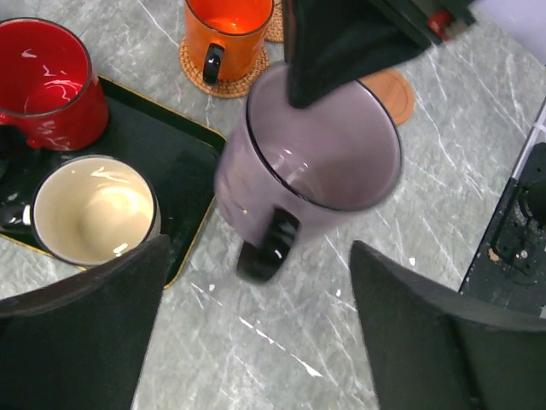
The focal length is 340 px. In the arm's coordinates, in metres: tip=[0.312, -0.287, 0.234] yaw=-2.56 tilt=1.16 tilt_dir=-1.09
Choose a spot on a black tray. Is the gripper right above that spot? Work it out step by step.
Black tray: pixel (175, 151)
Going straight down, the gripper lands at: (258, 246)
Gap right in the picture: about -0.057 m
Gap up in the picture: about 0.132 m
Picture right, in the arm's axes = (cos(yaw), sin(yaw)) = (cos(-2.56), sin(-2.56)) = (-0.836, -0.549)
Picture up, in the arm's axes = (-sin(yaw), cos(yaw)) = (0.549, -0.836)
Move = gap right * picture right + gap up * picture up = -0.057 * (-0.836, -0.549) + 0.132 * (0.549, -0.836) = (0.120, -0.079) m
Target = tip + move = (0.312, -0.287) + (0.120, -0.079) = (0.432, -0.366) m
Distance to move = sqrt(0.120^2 + (-0.079)^2) = 0.144 m
Lined up (within 0.02 m)? 0.144 >= 0.02, so no
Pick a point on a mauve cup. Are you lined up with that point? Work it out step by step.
Mauve cup: pixel (299, 171)
Going straight down, the gripper lands at: (258, 246)
Gap right in the picture: about 0.038 m
Gap up in the picture: about 0.062 m
Picture right, in the arm's axes = (cos(yaw), sin(yaw)) = (cos(-2.56), sin(-2.56)) = (-0.836, -0.549)
Picture up, in the arm's axes = (-sin(yaw), cos(yaw)) = (0.549, -0.836)
Move = gap right * picture right + gap up * picture up = 0.038 * (-0.836, -0.549) + 0.062 * (0.549, -0.836) = (0.002, -0.073) m
Target = tip + move = (0.312, -0.287) + (0.002, -0.073) = (0.314, -0.360) m
Distance to move = sqrt(0.002^2 + (-0.073)^2) = 0.073 m
Lined up (within 0.02 m)? 0.073 >= 0.02, so no
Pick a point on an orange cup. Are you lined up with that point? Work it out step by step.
Orange cup: pixel (235, 40)
Going straight down, the gripper lands at: (258, 246)
Gap right in the picture: about -0.004 m
Gap up in the picture: about 0.214 m
Picture right, in the arm's axes = (cos(yaw), sin(yaw)) = (cos(-2.56), sin(-2.56)) = (-0.836, -0.549)
Picture up, in the arm's axes = (-sin(yaw), cos(yaw)) = (0.549, -0.836)
Move = gap right * picture right + gap up * picture up = -0.004 * (-0.836, -0.549) + 0.214 * (0.549, -0.836) = (0.121, -0.177) m
Target = tip + move = (0.312, -0.287) + (0.121, -0.177) = (0.433, -0.464) m
Distance to move = sqrt(0.121^2 + (-0.177)^2) = 0.214 m
Lined up (within 0.02 m)? 0.214 >= 0.02, so no
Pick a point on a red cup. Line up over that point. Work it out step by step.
Red cup: pixel (61, 85)
Going straight down, the gripper lands at: (258, 246)
Gap right in the picture: about -0.172 m
Gap up in the picture: about 0.181 m
Picture right, in the arm's axes = (cos(yaw), sin(yaw)) = (cos(-2.56), sin(-2.56)) = (-0.836, -0.549)
Picture up, in the arm's axes = (-sin(yaw), cos(yaw)) = (0.549, -0.836)
Move = gap right * picture right + gap up * picture up = -0.172 * (-0.836, -0.549) + 0.181 * (0.549, -0.836) = (0.243, -0.057) m
Target = tip + move = (0.312, -0.287) + (0.243, -0.057) = (0.555, -0.344) m
Distance to move = sqrt(0.243^2 + (-0.057)^2) = 0.250 m
Lined up before moving (within 0.02 m)? 0.250 >= 0.02, so no
